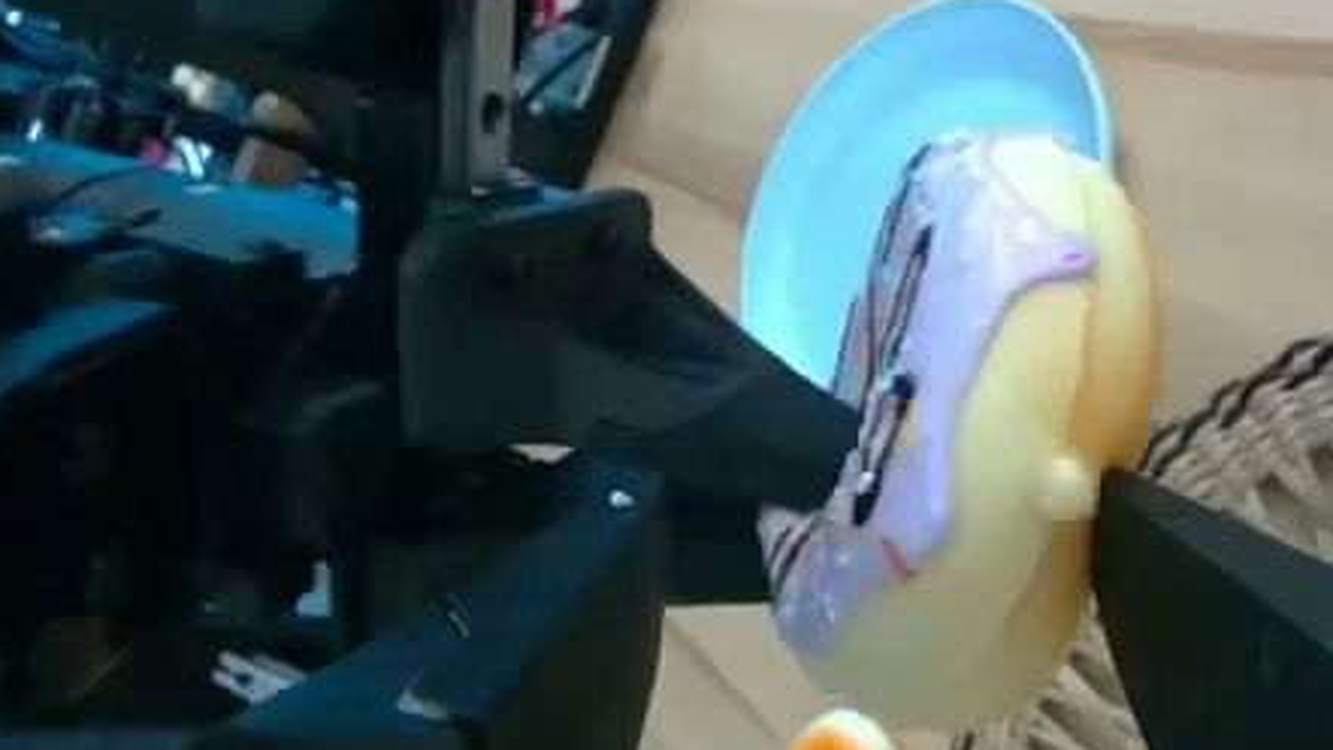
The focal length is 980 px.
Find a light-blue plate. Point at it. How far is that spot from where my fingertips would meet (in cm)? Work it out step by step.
Where the fingertips would meet: pixel (899, 525), depth ≈ 10.9 cm
Light-blue plate: pixel (974, 61), depth ≈ 39.3 cm
Forward = object depth − fingertip depth = 39.3 − 10.9 = 28.4 cm
Right of the fingertips ≈ 5.8 cm
Down from the fingertips ≈ -13.7 cm
Distance = √(forward² + right² + down²) = √(28.4² + 5.8² + (-13.7)²) = 32.1 cm
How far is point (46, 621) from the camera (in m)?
0.120
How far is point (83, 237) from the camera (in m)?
0.134
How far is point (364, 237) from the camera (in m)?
0.144
